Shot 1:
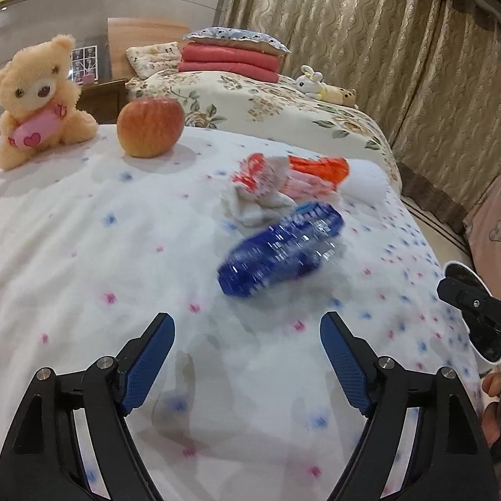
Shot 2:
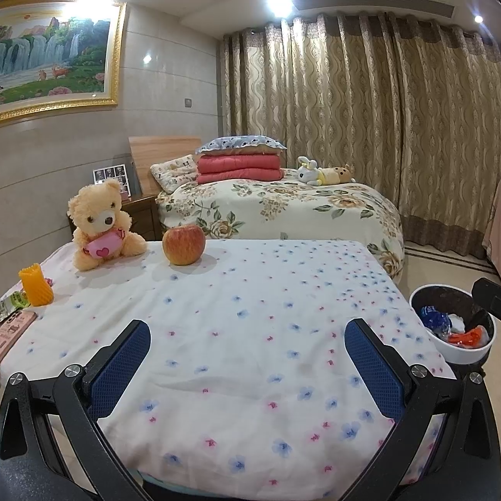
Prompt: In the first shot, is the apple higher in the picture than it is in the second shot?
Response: yes

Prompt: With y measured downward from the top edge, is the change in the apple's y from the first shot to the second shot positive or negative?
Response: positive

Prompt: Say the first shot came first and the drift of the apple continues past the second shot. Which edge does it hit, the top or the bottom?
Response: the bottom

